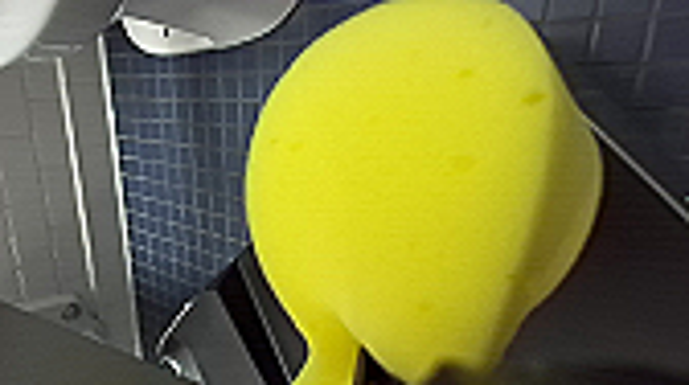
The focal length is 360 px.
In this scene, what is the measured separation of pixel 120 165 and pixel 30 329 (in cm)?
91.8

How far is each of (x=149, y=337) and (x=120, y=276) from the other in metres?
0.22

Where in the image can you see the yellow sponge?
(420, 174)

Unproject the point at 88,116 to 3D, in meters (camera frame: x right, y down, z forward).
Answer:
(-0.648, -0.208, 0.936)

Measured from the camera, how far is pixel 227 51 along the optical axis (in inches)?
28.47

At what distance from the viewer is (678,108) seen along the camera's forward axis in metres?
0.41

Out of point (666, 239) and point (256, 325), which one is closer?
point (666, 239)

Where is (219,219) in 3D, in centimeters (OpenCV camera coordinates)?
(-26.7, 5.4, 83.1)

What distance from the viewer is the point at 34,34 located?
360 millimetres

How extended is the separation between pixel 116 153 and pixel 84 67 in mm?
230

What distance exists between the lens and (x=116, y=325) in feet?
3.53

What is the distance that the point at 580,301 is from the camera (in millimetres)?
232

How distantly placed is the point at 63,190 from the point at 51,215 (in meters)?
0.07

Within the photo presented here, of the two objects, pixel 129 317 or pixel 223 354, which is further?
pixel 129 317

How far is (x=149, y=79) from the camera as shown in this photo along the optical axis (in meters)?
0.87

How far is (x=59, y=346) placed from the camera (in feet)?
0.68

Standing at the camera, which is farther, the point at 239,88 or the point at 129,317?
the point at 129,317

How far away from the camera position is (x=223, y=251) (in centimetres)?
84.9
